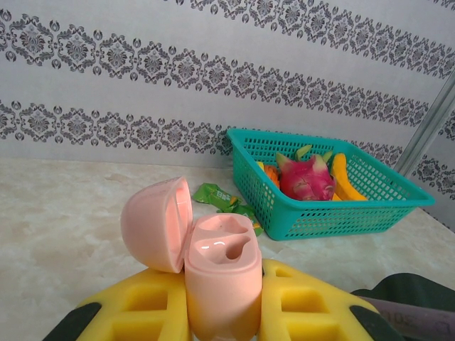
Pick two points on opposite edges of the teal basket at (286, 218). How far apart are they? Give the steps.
Real size ≈ 36.8 cm
Edge pixels: (235, 182), (433, 201)
Size in pixels = √((433 − 235)² + (201 − 182)²) = 199 px
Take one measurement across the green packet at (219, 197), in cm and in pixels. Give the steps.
Real size ≈ 7.8 cm
Edge pixels: (198, 190), (237, 204)
Size in pixels = √((237 − 198)² + (204 − 190)²) = 41 px
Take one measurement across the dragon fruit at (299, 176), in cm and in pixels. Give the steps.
Real size ≈ 9.6 cm
Edge pixels: (281, 176), (333, 178)
Size in pixels = √((333 − 281)² + (178 − 176)²) = 52 px
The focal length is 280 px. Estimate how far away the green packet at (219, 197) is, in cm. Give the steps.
Depth = focal length × real size ÷ size in pixels = 280 × 7.8 ÷ 41 = 53.3 cm
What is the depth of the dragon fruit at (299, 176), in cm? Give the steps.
Depth = focal length × real size ÷ size in pixels = 280 × 9.6 ÷ 52 = 51.7 cm
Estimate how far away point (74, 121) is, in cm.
49.8
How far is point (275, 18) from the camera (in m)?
0.513
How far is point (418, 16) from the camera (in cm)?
60.3
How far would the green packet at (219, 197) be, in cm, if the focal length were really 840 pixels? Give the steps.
Depth = focal length × real size ÷ size in pixels = 840 × 7.8 ÷ 41 = 159.8 cm
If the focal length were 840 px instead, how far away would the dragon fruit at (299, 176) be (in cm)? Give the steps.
Depth = focal length × real size ÷ size in pixels = 840 × 9.6 ÷ 52 = 155.1 cm
